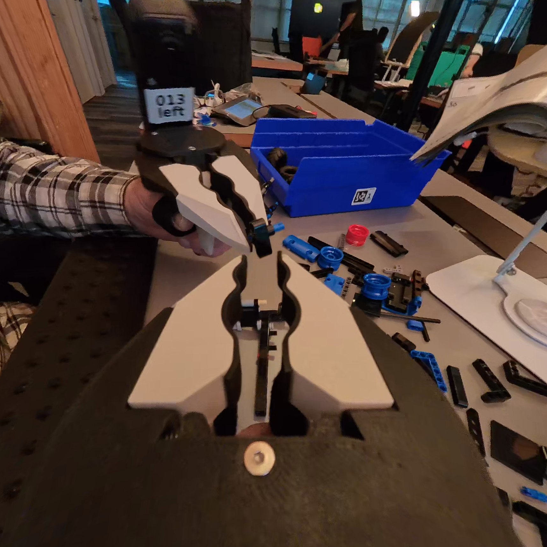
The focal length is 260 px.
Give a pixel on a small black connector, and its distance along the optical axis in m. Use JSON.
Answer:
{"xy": [261, 239], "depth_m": 0.153}

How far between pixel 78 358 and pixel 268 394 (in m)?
0.162

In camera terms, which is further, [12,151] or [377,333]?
[12,151]

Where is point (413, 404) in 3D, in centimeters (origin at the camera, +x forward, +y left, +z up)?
(6.4, -3.4, -3.3)

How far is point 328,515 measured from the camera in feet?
0.137

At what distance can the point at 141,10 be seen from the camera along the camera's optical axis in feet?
0.530

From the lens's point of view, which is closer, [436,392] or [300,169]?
[436,392]

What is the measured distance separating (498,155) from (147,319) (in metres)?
0.401

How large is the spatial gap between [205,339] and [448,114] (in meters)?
0.442

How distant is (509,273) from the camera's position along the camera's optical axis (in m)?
0.352

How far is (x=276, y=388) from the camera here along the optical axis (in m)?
0.223

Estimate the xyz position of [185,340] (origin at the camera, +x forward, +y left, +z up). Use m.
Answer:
(0.078, 0.028, -0.021)

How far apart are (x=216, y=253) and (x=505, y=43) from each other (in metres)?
6.327

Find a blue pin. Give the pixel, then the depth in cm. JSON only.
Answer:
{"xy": [277, 228], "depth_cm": 16.4}

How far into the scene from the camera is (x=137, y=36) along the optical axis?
0.168 metres

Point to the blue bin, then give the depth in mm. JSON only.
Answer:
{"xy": [347, 174], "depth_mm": 410}

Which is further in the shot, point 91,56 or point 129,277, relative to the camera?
point 91,56

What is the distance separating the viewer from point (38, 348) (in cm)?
20.3

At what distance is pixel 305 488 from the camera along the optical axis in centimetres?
4.4

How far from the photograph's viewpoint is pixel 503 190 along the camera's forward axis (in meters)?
1.932
